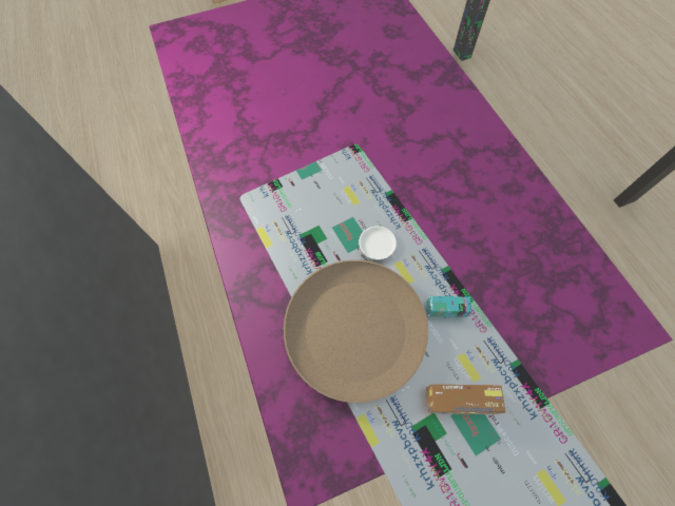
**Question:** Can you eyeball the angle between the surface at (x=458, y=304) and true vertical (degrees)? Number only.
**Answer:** 90

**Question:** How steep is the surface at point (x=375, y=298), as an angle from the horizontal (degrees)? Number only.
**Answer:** 0

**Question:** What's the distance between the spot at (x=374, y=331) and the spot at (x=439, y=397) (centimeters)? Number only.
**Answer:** 12.2

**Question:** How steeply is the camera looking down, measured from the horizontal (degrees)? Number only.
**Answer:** 65

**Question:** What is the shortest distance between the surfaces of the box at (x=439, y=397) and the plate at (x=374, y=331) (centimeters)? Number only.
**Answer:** 2.3

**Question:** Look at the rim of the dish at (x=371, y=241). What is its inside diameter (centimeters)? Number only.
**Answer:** 5.5

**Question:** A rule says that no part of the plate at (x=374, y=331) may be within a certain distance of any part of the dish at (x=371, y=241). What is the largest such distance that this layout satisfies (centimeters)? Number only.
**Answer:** 1.7

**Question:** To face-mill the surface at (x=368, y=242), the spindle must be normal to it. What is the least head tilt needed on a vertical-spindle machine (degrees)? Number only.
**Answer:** 1

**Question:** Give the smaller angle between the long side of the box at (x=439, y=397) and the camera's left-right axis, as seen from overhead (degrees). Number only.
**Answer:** 1

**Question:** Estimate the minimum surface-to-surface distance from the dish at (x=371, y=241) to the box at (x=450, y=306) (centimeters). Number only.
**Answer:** 8.7

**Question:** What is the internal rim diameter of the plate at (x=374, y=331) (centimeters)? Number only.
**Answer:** 19.4

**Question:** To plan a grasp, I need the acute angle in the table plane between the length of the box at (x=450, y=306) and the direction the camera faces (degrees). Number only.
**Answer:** 86

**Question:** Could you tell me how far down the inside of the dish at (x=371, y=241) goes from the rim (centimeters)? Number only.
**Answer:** 0.8

